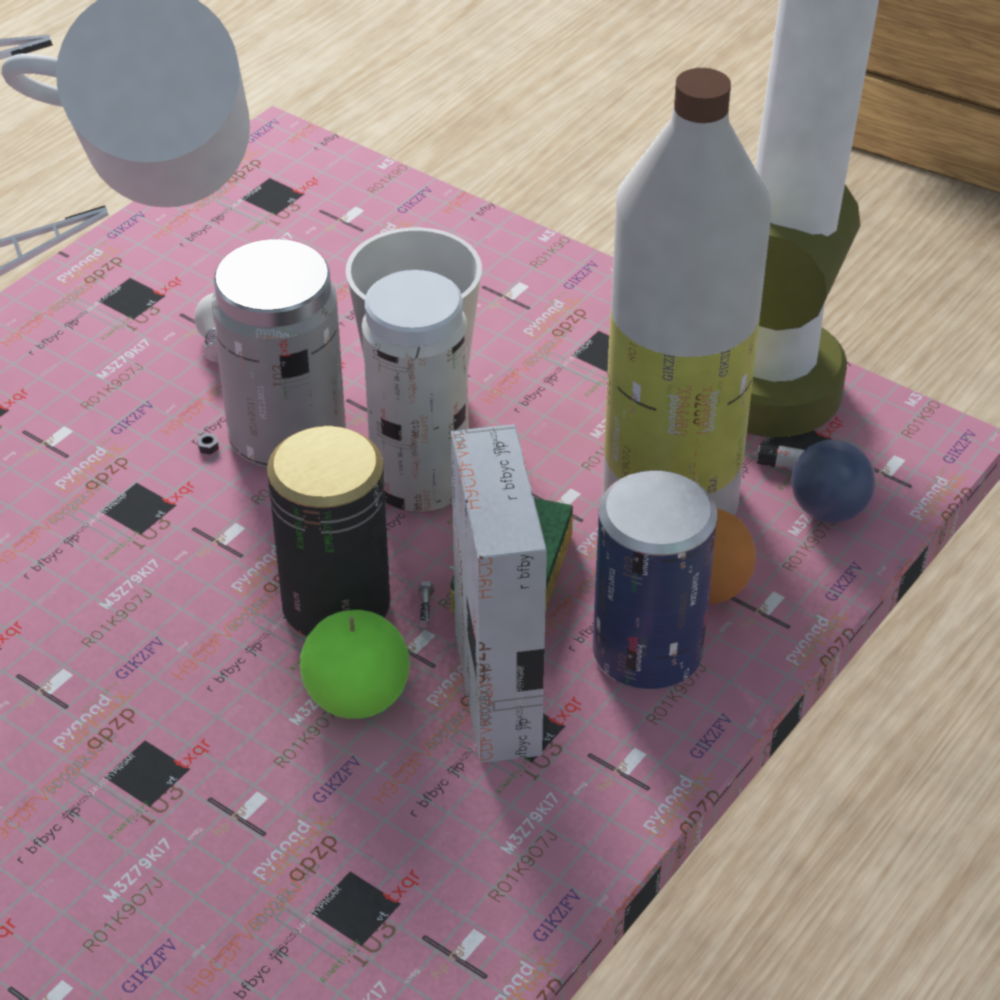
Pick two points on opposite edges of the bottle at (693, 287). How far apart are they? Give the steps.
Actual span ≈ 8.6 cm
Endpoints: (612, 279), (761, 295)
Span in pixels = √((761 − 612)² + (295 − 279)²) = 150 px
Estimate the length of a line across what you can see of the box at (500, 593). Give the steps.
Actual span ≈ 19.3 cm
Endpoints: (497, 426), (504, 759)
Span in pixels = √((504 − 497)² + (759 − 426)²) = 333 px
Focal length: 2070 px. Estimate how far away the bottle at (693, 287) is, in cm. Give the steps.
Distance from the camera = focal length × actual span ÷ span in pixels = 2070 × 8.6 ÷ 150 = 118.7 cm
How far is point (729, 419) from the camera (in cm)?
124.3
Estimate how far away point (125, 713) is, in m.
1.21
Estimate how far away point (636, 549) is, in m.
1.14
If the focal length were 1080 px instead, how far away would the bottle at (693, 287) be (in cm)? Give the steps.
Distance from the camera = focal length × actual span ÷ span in pixels = 1080 × 8.6 ÷ 150 = 61.9 cm
